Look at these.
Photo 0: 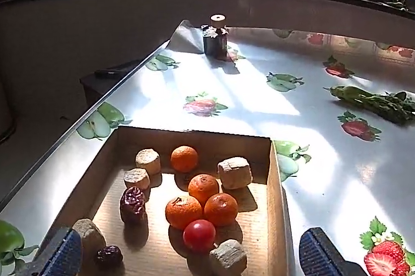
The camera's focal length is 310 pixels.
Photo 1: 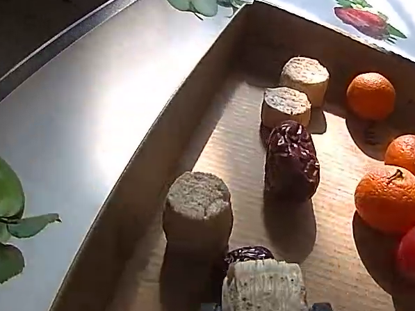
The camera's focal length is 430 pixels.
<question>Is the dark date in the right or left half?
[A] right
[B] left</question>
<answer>A</answer>
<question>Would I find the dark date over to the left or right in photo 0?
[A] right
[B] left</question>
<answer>B</answer>
